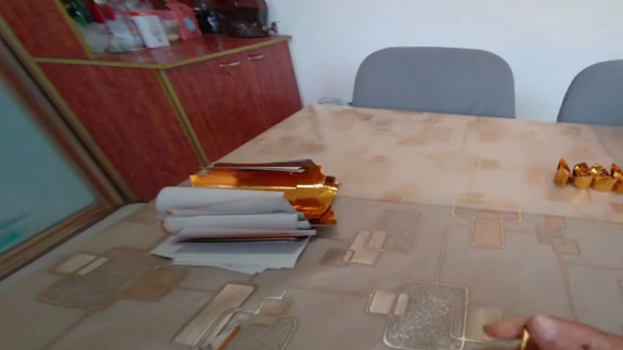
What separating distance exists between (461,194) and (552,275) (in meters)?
0.180

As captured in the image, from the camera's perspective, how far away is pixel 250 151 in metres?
0.641

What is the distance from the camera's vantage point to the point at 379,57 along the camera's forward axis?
2.620 ft

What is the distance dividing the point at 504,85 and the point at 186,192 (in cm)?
72.3

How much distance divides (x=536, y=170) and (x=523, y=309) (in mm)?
301

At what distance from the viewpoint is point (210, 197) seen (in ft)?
1.359

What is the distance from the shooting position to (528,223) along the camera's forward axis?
365mm

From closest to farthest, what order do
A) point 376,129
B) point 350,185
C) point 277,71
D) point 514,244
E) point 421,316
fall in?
point 421,316 → point 514,244 → point 350,185 → point 376,129 → point 277,71

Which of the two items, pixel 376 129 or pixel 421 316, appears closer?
pixel 421 316

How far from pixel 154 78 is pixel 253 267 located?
110.0 centimetres

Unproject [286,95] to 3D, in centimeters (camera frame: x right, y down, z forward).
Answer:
(-11.6, -53.0, 184.1)

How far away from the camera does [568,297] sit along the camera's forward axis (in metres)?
0.271

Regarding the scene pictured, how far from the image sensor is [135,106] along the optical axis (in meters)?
1.381

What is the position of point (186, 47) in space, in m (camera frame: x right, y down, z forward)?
(-0.504, -0.738, 1.727)

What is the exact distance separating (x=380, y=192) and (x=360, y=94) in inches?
18.29

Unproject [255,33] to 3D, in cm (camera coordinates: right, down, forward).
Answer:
(-23.9, -85.3, 168.3)

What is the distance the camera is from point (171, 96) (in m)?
1.312

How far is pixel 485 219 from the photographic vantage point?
0.388 metres

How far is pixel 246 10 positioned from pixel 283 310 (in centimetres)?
169.6

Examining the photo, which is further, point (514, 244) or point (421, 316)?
point (514, 244)

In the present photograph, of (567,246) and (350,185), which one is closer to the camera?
(567,246)

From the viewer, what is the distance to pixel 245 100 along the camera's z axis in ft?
5.294

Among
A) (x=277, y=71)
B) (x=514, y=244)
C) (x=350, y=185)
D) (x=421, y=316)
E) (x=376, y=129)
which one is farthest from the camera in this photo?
(x=277, y=71)
